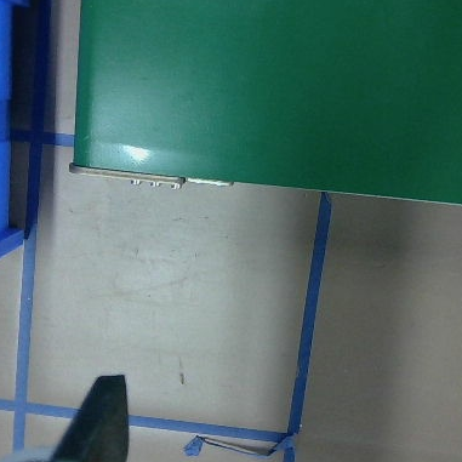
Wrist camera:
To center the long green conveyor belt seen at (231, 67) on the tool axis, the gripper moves 1.3 in to the left and 4.4 in up.
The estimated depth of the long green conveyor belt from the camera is 14.9 in.
